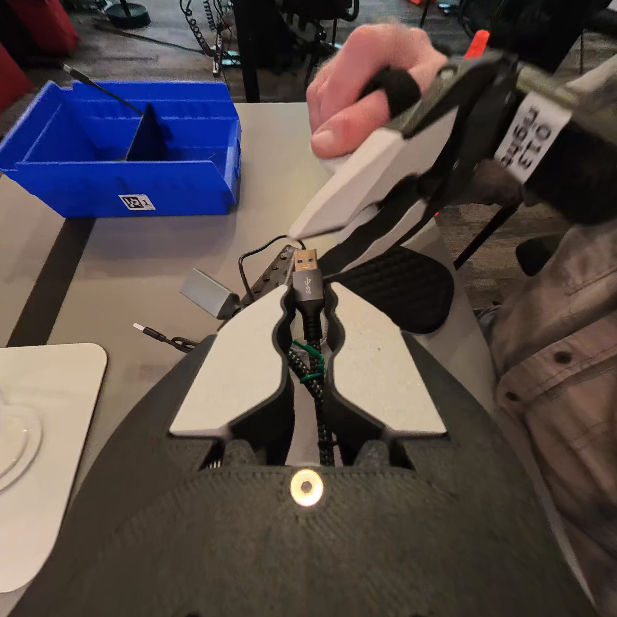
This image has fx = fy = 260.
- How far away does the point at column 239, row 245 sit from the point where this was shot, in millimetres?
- 411 millimetres.
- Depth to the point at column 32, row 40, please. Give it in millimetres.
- 2118 millimetres.
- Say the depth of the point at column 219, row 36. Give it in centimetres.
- 234.3 centimetres.
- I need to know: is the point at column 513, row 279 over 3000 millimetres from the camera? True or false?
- False.
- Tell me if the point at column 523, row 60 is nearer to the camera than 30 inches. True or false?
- False.
